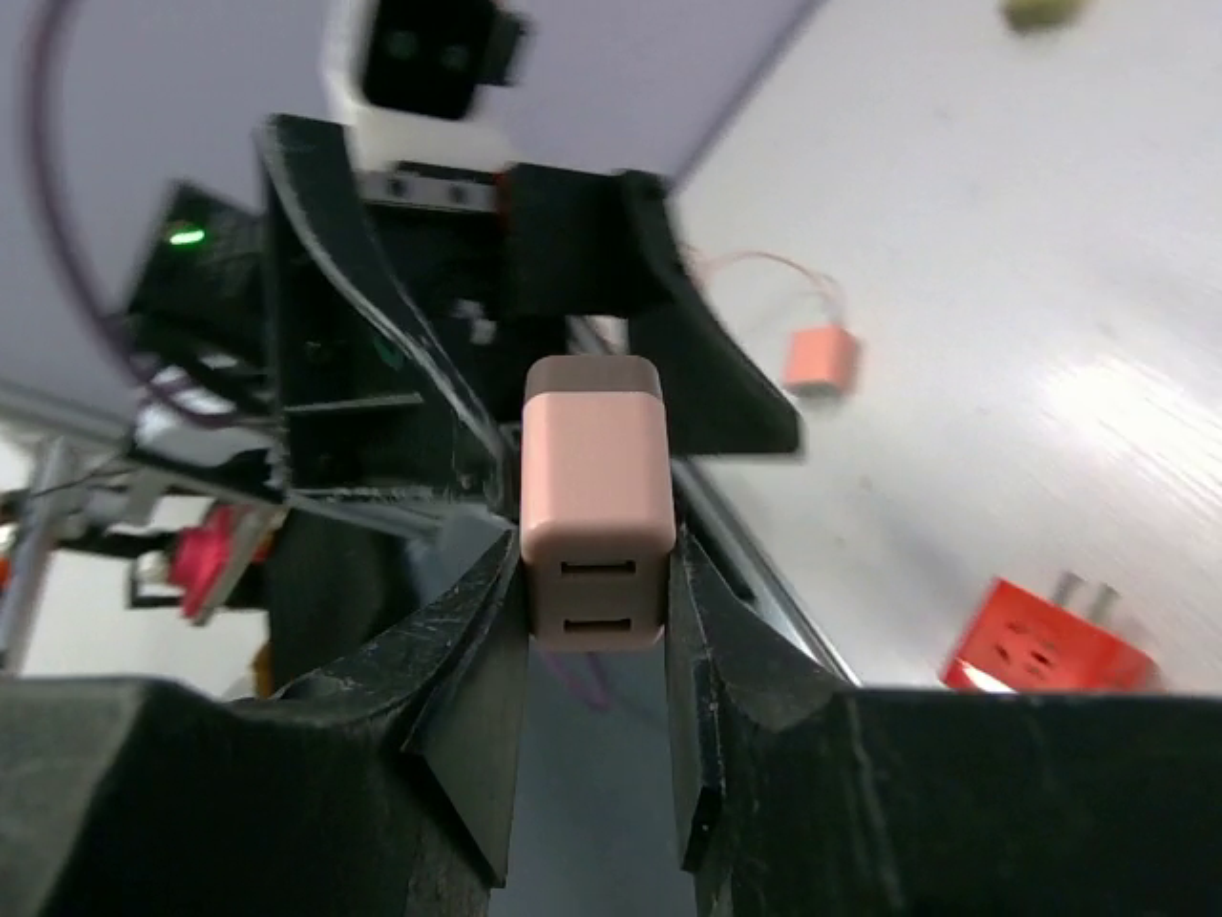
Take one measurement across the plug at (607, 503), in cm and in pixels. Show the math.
Real span ~ 2.6 cm
Edges: (520, 503), (673, 503)
Span in the image = 673 - 520 = 153 px
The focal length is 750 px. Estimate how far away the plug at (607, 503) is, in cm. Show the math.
Distance from the camera = focal length * real span / span in the image = 750 * 2.6 / 153 = 12.7 cm
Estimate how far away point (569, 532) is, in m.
0.123
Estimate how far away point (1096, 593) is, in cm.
37.5
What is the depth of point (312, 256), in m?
0.200
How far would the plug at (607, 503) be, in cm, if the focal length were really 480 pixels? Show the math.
Distance from the camera = focal length * real span / span in the image = 480 * 2.6 / 153 = 8.2 cm
